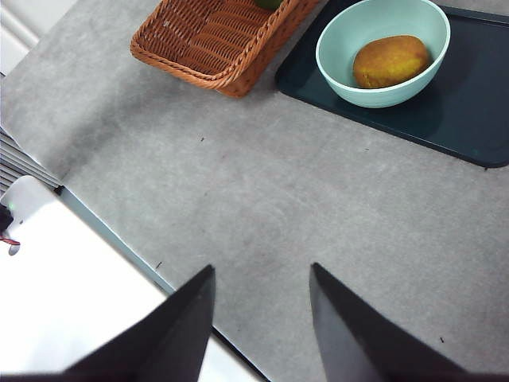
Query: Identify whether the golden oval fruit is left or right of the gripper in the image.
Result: The lateral correction needed for the golden oval fruit is to the right.
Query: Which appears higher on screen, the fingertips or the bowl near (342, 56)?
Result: The bowl near (342, 56) is higher in the camera image.
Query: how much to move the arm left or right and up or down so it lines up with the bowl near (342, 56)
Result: Lining up the fingers on the bowl means moving them 0.088 m right and 0.066 m up.
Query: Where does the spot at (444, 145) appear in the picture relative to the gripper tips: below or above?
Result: The spot at (444, 145) appears above the gripper tips in the picture.
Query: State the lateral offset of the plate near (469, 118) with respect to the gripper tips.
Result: To be in line with the plate, the fingertips should slide 0.194 m right.
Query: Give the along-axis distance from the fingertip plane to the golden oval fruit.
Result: For the fingertips to be even with the golden oval fruit, the arm must advance 0.254 m.
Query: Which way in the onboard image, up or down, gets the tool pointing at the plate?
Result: In this camera frame, the fingers aim at the plate once they move up.
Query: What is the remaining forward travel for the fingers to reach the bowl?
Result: Projected onto the approach axis, the distance from the fingertips to the bowl comes to 0.310 m.
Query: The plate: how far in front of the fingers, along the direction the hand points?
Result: Projected onto the approach axis, the distance from the fingertips to the plate comes to 0.232 m.
